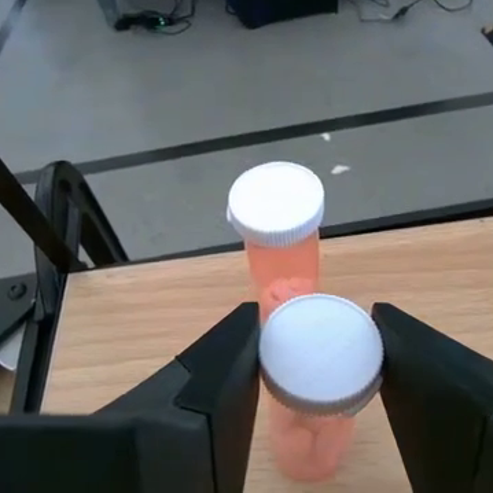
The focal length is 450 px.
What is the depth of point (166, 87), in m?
1.853
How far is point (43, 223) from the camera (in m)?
0.182
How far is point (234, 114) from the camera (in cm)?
169.4
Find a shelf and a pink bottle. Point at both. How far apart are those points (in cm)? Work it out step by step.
Shelf: at (489, 295), depth ≈ 16.1 cm
Pink bottle: at (309, 397), depth ≈ 8.8 cm
Difference across the image ≈ 7.3 cm
Depth difference = 16.1 - 8.8 = 7.3 cm
Total distance = √(difference across the image² + depth difference²) = √(7.3² + 7.3²) = 10.3 cm
